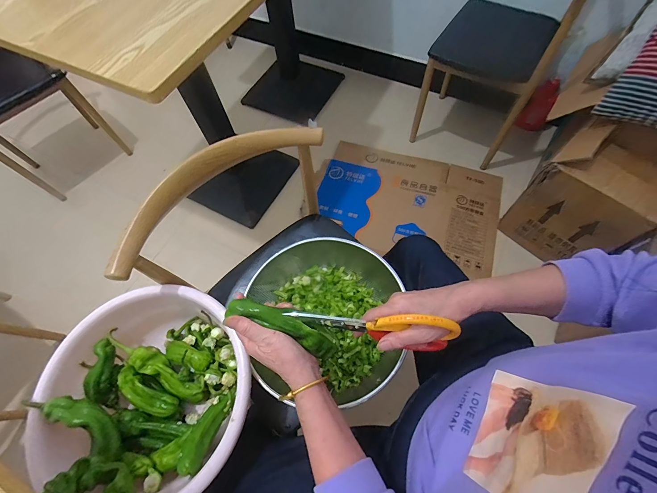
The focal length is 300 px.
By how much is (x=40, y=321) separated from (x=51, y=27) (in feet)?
3.899

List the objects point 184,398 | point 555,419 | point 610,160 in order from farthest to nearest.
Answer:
point 610,160
point 184,398
point 555,419

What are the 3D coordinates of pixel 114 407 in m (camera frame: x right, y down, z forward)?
(-0.387, 0.290, 0.535)

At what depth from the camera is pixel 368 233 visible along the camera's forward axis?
3.809ft

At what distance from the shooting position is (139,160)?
1.408 m

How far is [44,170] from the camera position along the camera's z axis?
1.401 m

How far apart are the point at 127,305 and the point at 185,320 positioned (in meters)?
0.113

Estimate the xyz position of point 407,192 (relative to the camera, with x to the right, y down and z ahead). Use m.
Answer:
(0.323, -0.221, 1.214)

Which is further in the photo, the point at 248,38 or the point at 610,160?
the point at 248,38

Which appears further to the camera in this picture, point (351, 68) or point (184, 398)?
point (351, 68)

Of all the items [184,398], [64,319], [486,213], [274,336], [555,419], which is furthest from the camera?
[64,319]

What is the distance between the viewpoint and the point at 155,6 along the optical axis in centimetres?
60.1

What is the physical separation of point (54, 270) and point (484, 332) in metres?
1.623

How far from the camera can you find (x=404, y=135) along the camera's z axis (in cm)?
139.2

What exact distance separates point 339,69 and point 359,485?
1724 millimetres

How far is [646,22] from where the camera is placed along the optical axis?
683mm

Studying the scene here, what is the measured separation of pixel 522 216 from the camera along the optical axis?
3.136 ft

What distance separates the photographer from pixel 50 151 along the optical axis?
138.4 cm

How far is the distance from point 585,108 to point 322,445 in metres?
0.998

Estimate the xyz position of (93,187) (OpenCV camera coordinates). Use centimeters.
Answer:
(-106.5, -26.8, 134.1)

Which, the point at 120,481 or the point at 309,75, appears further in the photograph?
the point at 309,75

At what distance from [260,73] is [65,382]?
153.4cm

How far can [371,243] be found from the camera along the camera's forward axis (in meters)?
1.138
